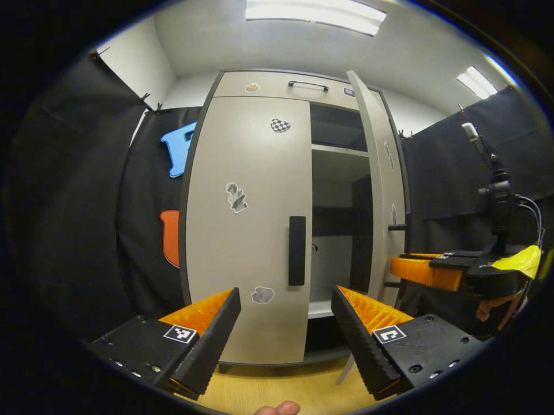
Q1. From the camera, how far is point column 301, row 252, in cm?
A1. It's 30.5 centimeters away.

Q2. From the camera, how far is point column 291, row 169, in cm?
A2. It's 35.1 centimeters away.

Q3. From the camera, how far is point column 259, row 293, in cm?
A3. It's 31.9 centimeters away.

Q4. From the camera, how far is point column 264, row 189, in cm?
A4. It's 34.1 centimeters away.

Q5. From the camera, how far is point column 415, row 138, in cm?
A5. It's 86.2 centimeters away.

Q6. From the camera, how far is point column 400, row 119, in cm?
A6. It's 104.7 centimeters away.

